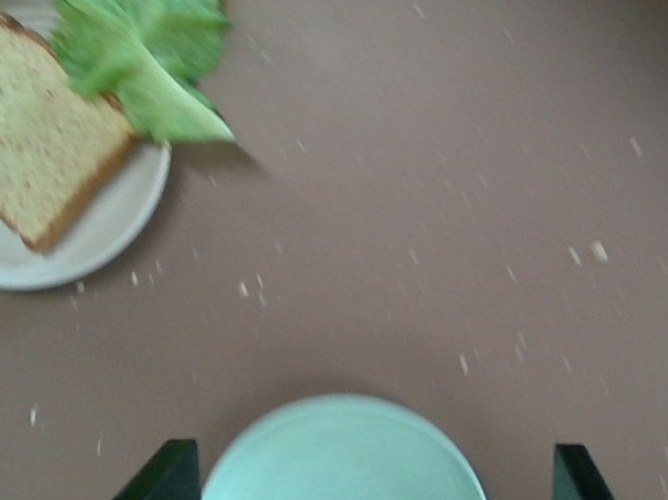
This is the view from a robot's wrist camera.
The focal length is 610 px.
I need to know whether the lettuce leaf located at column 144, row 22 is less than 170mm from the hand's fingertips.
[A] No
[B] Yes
[A]
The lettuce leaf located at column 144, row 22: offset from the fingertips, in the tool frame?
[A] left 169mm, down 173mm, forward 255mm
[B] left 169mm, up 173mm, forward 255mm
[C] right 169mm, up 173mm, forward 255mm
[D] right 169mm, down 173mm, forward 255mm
[B]
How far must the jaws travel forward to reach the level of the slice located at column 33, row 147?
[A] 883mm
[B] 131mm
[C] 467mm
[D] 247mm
[D]
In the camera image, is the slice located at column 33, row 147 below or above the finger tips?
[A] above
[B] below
[A]
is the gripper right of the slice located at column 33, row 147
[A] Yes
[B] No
[A]
